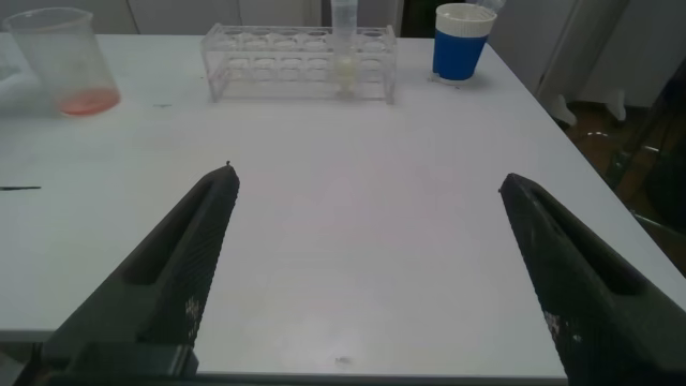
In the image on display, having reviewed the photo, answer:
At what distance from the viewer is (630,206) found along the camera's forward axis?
1260mm

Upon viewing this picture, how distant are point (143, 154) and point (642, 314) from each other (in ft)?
1.344

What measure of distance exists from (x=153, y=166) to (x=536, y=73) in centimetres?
162.3

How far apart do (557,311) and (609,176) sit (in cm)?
119.4

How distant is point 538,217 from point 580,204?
27.6 cm

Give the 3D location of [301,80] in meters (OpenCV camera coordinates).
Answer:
(-0.051, -0.152, 0.455)

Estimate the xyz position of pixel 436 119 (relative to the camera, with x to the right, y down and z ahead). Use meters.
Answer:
(0.118, -0.095, 0.427)

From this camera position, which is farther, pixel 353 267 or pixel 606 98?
pixel 606 98

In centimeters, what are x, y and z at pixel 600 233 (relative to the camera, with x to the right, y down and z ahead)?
(22.3, 3.1, 29.5)

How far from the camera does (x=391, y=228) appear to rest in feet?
0.969

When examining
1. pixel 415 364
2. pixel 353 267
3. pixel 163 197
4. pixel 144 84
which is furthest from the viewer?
pixel 144 84

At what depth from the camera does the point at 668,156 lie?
120.6 cm

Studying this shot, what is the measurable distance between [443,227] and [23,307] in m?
0.318

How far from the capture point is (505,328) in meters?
0.231

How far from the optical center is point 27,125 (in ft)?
1.343

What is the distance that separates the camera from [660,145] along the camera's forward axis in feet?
4.348

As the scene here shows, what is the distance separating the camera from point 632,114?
1.738 m

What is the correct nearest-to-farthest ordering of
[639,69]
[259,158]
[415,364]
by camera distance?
1. [415,364]
2. [259,158]
3. [639,69]

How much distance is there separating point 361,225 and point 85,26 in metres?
0.385

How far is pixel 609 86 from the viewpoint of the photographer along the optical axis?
171.9 centimetres

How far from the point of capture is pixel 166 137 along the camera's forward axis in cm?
39.3

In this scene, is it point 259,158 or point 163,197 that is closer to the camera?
point 163,197

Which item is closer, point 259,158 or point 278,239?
point 278,239
